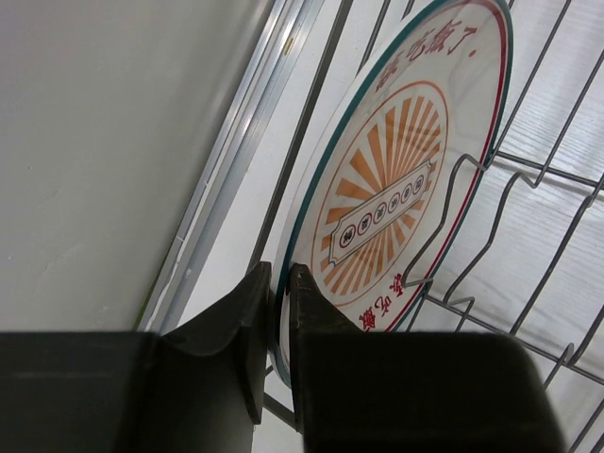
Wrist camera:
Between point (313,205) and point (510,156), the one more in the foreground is point (313,205).
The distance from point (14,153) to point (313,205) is 219 millimeters.
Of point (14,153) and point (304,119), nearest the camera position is point (14,153).
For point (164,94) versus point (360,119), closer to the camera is point (360,119).
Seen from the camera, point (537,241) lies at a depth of 256 millimeters.
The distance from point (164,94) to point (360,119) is 233 millimeters.
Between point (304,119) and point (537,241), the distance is 203 millimeters.
